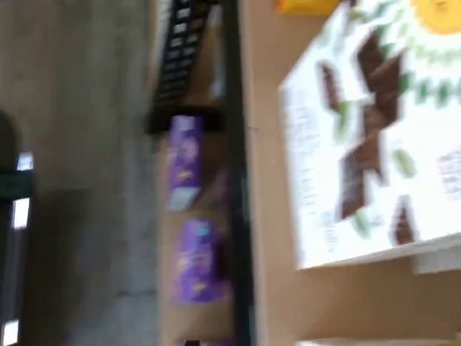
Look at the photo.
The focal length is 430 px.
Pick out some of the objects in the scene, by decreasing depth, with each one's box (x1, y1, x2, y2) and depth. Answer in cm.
1. purple box: [167, 115, 202, 211]; 78.9 cm
2. purple box: [172, 220, 228, 303]; 74.5 cm
3. white printed box: [280, 0, 461, 268]; 21.8 cm

